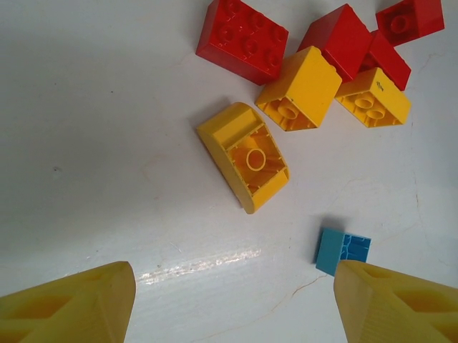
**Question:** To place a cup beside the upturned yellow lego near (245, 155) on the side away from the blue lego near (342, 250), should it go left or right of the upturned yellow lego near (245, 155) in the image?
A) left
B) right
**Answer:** A

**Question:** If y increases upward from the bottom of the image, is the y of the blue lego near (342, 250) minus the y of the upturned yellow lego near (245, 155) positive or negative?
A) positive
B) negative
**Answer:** B

